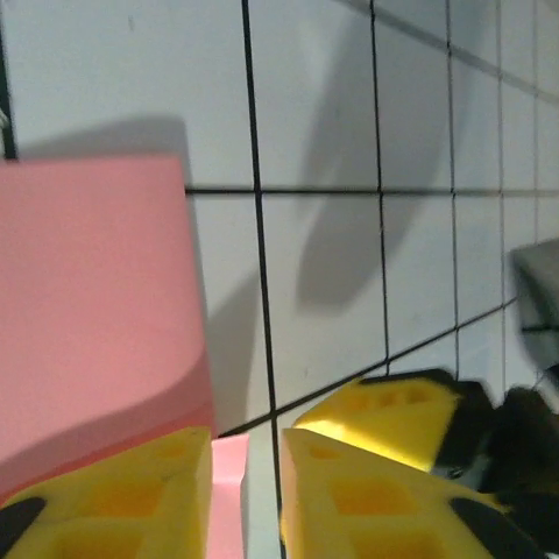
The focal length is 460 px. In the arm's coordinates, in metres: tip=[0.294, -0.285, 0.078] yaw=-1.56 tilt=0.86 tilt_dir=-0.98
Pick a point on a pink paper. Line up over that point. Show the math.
Pink paper: pixel (36, 331)
Going straight down, the gripper lands at: (80, 382)
Offset right in the image ≈ -0.013 m
Offset up in the image ≈ 0.017 m
Image right, in the arm's axes = (cos(yaw), sin(yaw)) = (cos(-1.56), sin(-1.56)) = (0.011, -1.000)
Image up, in the arm's axes = (-sin(yaw), cos(yaw)) = (1.000, 0.011)
Move = offset right × image right + offset up × image up = -0.013 × (0.011, -1.000) + 0.017 × (1.000, 0.011) = (0.017, 0.013) m
New position = tip + move = (0.294, -0.285) + (0.017, 0.013) = (0.311, -0.272) m
Length of the move = √(0.017² + 0.013²) = 0.021 m
Lined up to begin with (within 0.02 m)? 0.021 ≥ 0.02, so no
